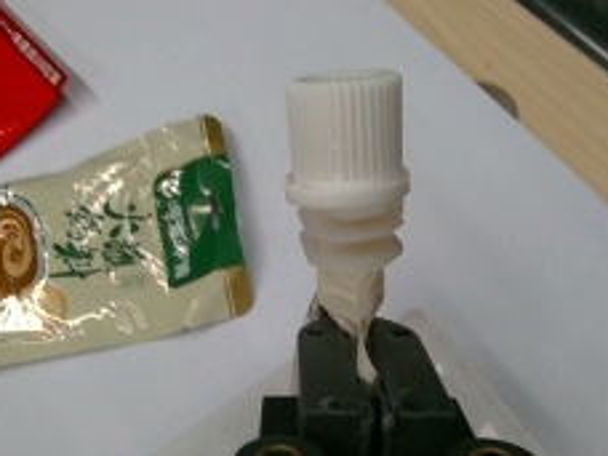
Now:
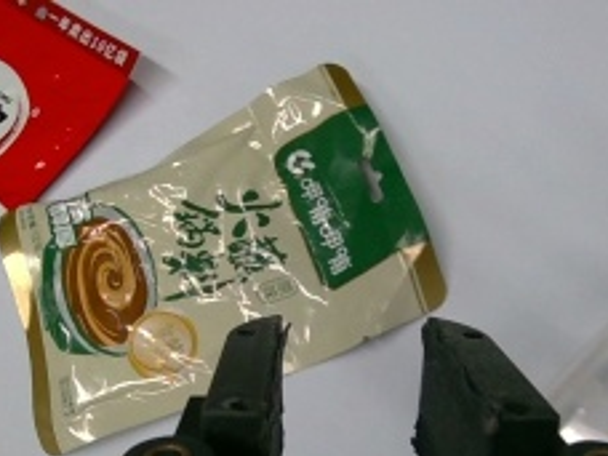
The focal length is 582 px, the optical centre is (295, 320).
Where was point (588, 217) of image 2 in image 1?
hidden
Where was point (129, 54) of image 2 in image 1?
[61, 77]
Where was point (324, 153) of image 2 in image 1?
[188, 184]
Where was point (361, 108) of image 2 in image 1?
[221, 155]
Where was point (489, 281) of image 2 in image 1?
[285, 301]
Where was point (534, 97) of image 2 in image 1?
hidden
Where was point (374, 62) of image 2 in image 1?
[250, 116]
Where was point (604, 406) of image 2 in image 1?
hidden
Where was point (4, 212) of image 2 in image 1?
out of view
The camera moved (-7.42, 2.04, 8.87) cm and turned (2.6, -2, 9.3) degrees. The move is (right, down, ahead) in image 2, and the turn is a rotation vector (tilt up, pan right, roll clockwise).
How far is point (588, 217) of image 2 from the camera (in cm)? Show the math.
Match in image 1: hidden, so can't triangulate
Depth by eye ≈ 24.1 cm
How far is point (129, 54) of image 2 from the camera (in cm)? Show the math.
Match in image 1: (61, 77)
Lens distortion: small
Without the rotation = (61, 77) rotated by (-2.6, 2, -9.3) degrees = (55, 148)
Shift in y = 148 − 54 = 94 px
Pixels from centre = 148 − 320 = -172 px
Depth = (focal length × move down − pixels from centre × move ahead) ÷ shift = (582 × 2.04 − (-172) × 8.87) ÷ 94 = (1187.28 − (-1525.64)) ÷ 94 = 2712.92 ÷ 94 = 28.9 cm
